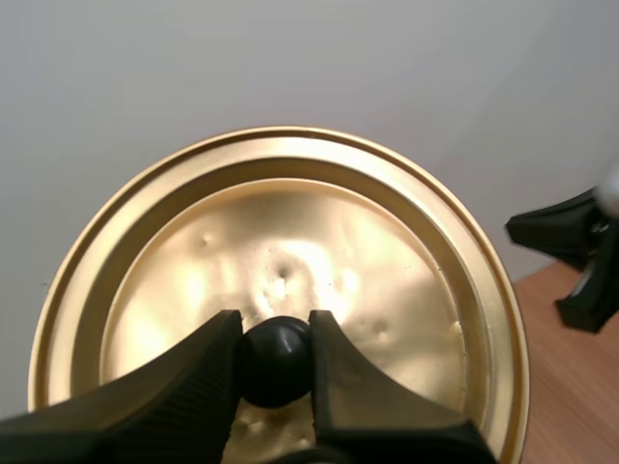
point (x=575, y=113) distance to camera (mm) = 489
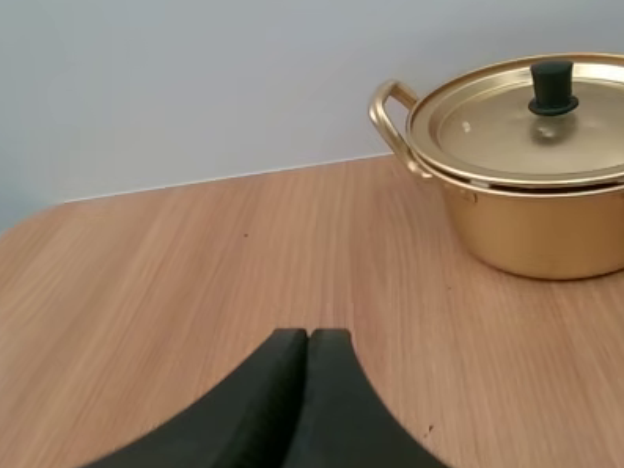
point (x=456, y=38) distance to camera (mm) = 434
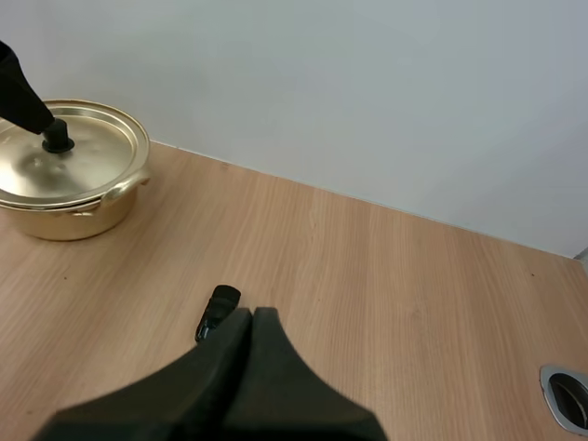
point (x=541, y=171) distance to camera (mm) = 435
